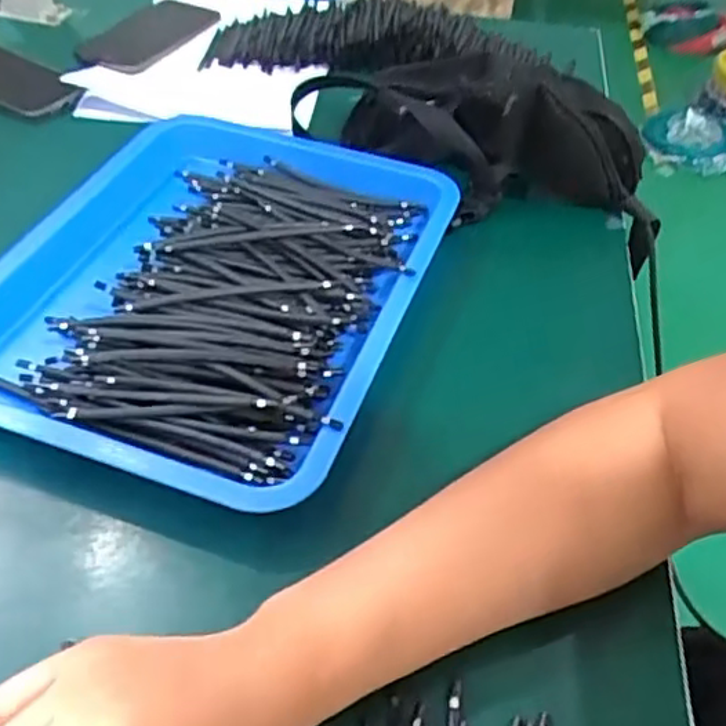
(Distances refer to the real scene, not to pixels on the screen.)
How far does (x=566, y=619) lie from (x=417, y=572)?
3.37 inches

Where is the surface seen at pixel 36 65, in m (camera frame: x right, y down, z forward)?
(-0.313, -0.286, 0.751)

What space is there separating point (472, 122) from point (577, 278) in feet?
0.500

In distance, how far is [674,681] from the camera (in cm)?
37.2

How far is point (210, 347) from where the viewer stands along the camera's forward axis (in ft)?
1.527

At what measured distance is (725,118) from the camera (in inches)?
82.01

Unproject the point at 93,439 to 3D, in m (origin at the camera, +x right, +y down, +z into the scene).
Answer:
(-0.144, 0.040, 0.424)

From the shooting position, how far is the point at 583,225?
0.639m

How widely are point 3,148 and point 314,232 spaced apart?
1.072ft

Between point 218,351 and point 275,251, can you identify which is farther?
point 275,251

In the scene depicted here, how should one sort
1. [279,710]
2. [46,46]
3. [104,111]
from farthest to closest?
[46,46] > [104,111] > [279,710]

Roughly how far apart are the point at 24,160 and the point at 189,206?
0.209 metres

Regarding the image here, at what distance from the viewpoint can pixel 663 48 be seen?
2456mm

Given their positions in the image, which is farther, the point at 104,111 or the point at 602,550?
the point at 104,111

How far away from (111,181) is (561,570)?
1.456 feet

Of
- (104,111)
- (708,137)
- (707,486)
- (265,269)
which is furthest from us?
(708,137)

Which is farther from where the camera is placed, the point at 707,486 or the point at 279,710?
the point at 707,486

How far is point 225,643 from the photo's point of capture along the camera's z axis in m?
0.344

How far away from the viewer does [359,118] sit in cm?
63.4

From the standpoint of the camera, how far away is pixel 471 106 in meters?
0.615

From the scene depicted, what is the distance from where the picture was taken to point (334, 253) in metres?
0.554

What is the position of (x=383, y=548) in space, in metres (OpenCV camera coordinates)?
(0.010, 0.088, 0.378)

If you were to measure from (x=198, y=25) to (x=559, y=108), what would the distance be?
471mm
